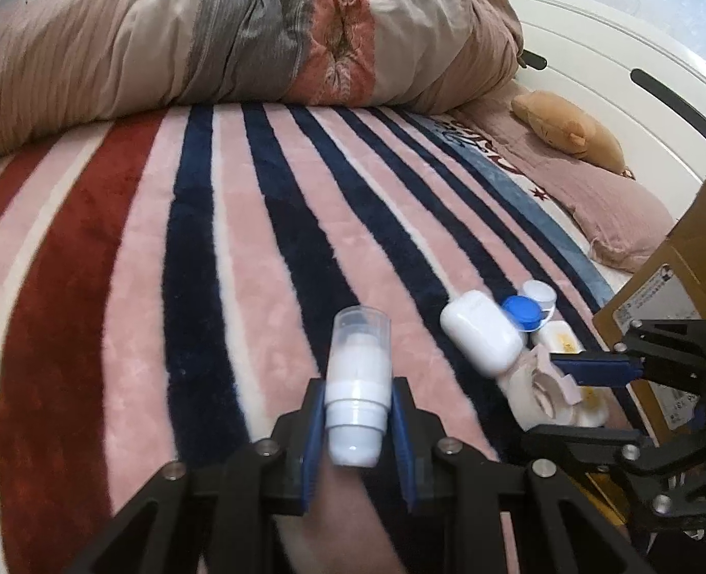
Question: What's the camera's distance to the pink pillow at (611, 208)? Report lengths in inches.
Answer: 13.0

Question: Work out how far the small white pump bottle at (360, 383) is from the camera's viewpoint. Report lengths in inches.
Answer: 4.1

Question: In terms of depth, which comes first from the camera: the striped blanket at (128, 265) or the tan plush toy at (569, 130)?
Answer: striped blanket

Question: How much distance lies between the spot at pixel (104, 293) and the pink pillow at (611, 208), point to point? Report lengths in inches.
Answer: 21.8

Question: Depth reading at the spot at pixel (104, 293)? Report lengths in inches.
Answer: 5.1

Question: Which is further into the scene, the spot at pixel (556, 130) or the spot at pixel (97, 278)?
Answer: spot at pixel (556, 130)

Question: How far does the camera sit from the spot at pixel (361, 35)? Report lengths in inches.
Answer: 13.5

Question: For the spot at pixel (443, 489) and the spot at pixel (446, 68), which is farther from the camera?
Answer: spot at pixel (446, 68)

